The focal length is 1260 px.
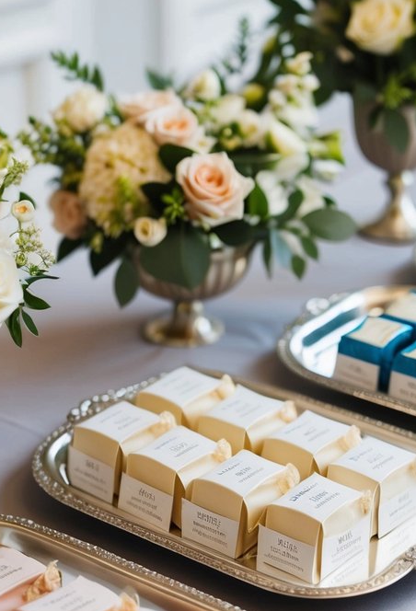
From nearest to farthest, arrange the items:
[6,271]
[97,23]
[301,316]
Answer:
1. [6,271]
2. [301,316]
3. [97,23]

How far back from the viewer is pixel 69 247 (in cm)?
154

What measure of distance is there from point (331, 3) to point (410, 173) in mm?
305

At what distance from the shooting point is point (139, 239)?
143 centimetres

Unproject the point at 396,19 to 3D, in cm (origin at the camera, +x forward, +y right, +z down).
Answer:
(169, 25, -38)

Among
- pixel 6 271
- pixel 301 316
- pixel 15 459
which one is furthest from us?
pixel 301 316

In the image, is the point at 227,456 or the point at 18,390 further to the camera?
the point at 18,390

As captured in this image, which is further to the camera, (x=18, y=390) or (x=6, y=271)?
(x=18, y=390)

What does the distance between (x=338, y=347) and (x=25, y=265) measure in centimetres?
48

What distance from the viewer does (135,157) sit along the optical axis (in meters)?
1.44

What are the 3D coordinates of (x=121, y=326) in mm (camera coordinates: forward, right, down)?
(1677, -114, 28)

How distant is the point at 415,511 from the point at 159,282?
47cm

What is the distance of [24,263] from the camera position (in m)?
1.11

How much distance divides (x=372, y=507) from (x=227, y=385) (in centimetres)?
24

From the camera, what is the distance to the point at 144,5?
9.99 feet

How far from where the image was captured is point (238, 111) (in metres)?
1.52

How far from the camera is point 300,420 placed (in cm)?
125

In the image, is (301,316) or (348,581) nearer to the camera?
(348,581)

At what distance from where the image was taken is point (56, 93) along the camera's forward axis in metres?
2.88

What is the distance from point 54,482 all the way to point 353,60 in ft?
2.77

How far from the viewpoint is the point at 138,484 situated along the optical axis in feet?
3.95

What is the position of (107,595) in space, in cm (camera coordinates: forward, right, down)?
(101, -8, 23)

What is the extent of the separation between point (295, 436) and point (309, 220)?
42 centimetres
